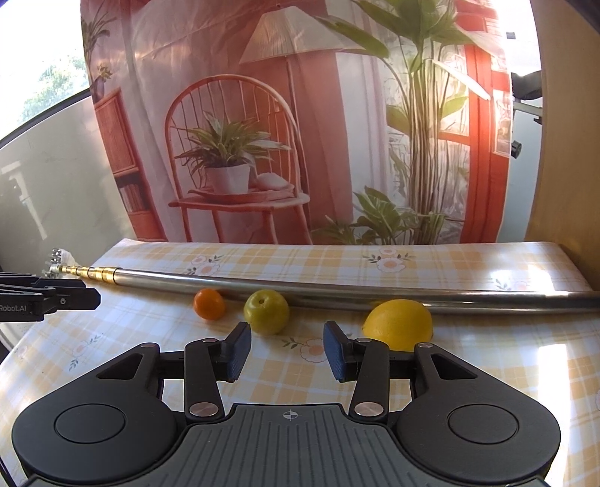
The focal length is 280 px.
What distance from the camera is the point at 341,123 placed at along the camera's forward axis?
560 millimetres

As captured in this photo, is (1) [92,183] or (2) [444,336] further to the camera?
(1) [92,183]

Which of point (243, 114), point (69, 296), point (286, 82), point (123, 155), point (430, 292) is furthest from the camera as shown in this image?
point (123, 155)

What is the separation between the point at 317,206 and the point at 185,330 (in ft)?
1.638

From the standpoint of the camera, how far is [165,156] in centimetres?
75.2

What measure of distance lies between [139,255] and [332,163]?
475 millimetres

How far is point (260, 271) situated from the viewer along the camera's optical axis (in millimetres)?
394

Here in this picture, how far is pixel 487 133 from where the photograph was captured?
0.441 metres

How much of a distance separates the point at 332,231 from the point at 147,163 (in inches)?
24.40

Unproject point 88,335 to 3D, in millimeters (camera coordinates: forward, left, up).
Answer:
(324, 291, -107)

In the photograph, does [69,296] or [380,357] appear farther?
[69,296]

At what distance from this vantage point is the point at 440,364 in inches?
3.08

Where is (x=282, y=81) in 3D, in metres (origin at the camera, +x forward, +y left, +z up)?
(0.537, 0.010, 0.405)

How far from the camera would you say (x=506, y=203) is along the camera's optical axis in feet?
1.692

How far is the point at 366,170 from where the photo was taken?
1.992 ft

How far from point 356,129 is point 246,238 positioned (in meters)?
0.449

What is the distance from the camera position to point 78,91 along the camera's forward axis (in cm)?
89.6

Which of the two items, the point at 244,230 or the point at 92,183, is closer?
the point at 244,230

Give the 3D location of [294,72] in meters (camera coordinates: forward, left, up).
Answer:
(0.517, -0.016, 0.418)

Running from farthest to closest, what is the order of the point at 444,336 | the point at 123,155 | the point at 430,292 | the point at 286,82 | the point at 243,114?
the point at 123,155 > the point at 243,114 > the point at 286,82 > the point at 430,292 > the point at 444,336

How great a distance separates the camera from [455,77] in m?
0.401

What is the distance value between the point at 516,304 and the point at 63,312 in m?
0.667

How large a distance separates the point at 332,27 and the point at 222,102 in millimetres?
325
